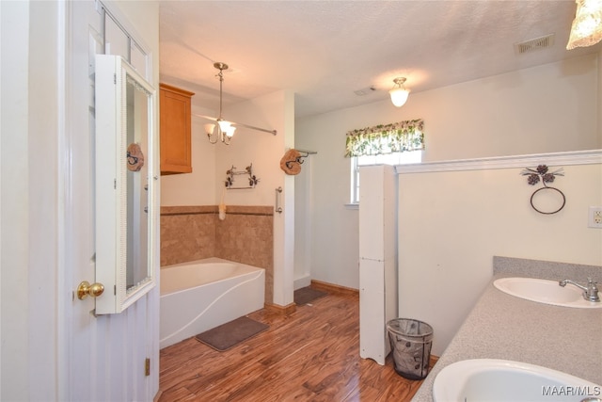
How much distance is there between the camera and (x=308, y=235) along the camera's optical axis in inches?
173

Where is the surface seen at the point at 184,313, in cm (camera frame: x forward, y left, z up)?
(265, 109, -105)

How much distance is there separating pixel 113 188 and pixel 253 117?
2.67 metres

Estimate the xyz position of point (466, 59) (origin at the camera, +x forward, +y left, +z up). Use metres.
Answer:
(2.57, -1.50, 1.28)

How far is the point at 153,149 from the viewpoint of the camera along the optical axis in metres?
1.66

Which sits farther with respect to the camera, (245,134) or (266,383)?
(245,134)

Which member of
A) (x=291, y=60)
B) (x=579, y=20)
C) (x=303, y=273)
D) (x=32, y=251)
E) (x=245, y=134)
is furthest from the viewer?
(x=303, y=273)

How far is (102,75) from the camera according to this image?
44.3 inches

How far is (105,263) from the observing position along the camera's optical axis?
3.72ft

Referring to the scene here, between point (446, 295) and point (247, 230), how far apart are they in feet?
7.72

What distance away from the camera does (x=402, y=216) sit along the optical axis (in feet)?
7.82

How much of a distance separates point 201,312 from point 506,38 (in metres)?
3.54

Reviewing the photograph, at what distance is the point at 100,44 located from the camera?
3.94 feet

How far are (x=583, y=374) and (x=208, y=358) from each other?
2.32 meters

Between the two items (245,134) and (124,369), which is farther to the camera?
(245,134)

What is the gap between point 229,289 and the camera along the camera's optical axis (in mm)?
3039

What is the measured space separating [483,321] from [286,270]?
232 centimetres

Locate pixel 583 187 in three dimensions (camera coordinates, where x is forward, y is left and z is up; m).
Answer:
(1.70, -1.70, 0.08)

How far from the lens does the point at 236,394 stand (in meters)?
1.89

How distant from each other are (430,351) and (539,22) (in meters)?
2.51

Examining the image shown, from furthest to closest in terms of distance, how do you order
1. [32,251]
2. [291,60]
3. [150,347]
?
1. [291,60]
2. [150,347]
3. [32,251]

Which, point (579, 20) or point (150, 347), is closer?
point (579, 20)

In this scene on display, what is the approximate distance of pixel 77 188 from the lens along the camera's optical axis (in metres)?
1.05
